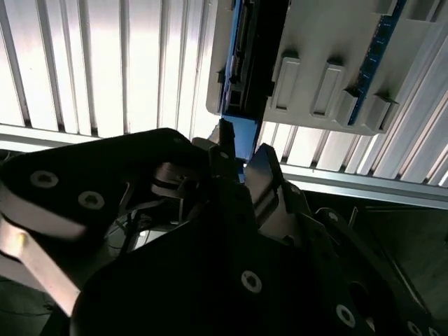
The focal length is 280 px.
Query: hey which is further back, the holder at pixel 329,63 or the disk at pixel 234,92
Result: the holder
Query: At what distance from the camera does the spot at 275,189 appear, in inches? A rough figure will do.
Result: 5 in
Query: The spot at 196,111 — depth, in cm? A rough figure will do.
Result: 32 cm
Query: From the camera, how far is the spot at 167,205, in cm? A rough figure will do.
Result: 11 cm
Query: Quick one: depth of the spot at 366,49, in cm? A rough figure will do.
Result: 28 cm
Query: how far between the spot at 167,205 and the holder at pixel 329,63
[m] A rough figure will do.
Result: 0.24 m
